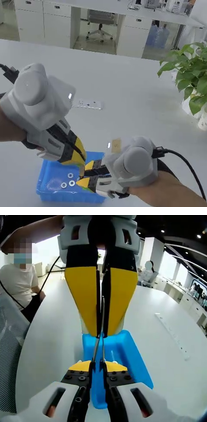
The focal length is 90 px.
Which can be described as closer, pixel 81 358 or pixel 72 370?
pixel 72 370

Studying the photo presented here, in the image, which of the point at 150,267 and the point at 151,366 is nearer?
the point at 151,366

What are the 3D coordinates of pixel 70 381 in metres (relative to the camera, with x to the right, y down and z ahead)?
(-0.027, 0.052, 0.059)

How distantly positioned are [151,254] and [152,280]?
7.000 ft

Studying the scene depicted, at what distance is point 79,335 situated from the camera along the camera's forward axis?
0.867ft

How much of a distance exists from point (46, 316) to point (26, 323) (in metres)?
0.088

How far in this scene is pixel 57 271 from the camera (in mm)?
3507

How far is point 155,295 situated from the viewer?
0.705 metres

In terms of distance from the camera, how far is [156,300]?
0.601 meters

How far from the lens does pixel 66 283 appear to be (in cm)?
57.0

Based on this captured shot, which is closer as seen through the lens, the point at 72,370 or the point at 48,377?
the point at 72,370

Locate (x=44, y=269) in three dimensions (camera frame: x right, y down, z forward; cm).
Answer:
(-258.0, -221.6, 297.6)

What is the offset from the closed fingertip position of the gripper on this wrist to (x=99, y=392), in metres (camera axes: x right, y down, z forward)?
(-0.006, 0.093, 0.025)

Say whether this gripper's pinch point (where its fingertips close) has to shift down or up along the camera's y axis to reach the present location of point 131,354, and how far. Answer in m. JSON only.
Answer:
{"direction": "down", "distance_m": 0.023}

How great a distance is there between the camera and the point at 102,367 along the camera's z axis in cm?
9.9

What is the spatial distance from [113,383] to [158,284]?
3530 mm

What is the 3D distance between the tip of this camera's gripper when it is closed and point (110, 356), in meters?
0.108

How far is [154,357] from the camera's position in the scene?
9.36 inches

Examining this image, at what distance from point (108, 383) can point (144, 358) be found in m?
0.219

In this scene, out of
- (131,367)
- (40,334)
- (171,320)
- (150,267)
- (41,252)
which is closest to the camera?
(131,367)

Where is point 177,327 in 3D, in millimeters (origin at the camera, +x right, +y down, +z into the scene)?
(416, 49, 387)

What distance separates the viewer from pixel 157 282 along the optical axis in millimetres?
2751

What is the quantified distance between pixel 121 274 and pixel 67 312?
32.2 centimetres

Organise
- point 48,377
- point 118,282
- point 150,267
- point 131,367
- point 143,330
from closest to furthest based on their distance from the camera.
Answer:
1. point 118,282
2. point 48,377
3. point 131,367
4. point 143,330
5. point 150,267

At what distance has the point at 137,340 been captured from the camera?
11.20 inches

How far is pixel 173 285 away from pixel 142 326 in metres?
2.901

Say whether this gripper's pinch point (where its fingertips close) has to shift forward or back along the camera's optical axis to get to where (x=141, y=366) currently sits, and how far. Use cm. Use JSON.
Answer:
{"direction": "forward", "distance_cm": 4.6}
